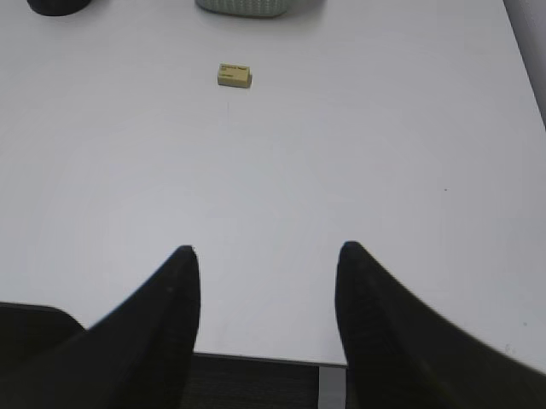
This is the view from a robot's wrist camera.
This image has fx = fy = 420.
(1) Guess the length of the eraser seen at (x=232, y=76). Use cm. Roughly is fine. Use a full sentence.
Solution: The longest visible dimension of the eraser seen at (x=232, y=76) is 3 centimetres.
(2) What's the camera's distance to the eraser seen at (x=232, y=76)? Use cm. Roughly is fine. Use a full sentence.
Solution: The estimated depth of the eraser seen at (x=232, y=76) from the camera is 43 centimetres.
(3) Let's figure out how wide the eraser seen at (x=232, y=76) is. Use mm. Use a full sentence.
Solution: The true width of the eraser seen at (x=232, y=76) is 22 millimetres.
